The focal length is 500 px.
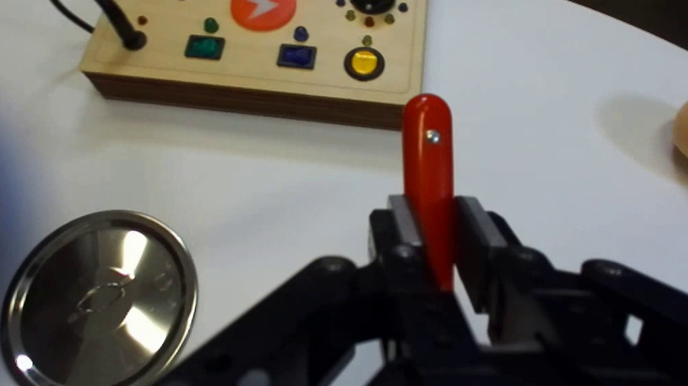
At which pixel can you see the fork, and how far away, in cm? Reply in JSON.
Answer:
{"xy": [428, 155], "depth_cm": 16.6}

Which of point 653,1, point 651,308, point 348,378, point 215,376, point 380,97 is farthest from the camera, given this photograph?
point 653,1

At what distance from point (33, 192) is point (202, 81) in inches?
4.72

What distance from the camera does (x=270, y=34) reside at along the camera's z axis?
0.298 m

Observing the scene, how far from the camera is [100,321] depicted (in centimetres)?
26.0

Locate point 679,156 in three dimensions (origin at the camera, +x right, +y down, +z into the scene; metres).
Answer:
(0.192, -0.021, 0.287)

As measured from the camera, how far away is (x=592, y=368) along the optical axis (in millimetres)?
84

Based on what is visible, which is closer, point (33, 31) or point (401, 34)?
point (401, 34)

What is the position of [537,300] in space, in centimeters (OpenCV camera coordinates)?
(4.0, 2.2, 10.4)

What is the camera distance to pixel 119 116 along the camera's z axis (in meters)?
0.311

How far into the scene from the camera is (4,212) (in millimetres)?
289

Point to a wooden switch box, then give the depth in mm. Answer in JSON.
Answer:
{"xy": [257, 83], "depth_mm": 285}

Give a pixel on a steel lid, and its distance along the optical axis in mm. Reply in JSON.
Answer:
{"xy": [102, 308], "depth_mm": 263}

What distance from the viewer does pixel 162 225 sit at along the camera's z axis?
0.279 m

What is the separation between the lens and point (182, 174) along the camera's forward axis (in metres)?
0.292

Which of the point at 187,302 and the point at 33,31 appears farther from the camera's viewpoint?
the point at 33,31

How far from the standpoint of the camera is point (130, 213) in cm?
28.2

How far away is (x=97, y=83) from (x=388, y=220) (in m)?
0.230

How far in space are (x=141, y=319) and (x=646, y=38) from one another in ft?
1.144

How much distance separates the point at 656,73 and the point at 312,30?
215mm
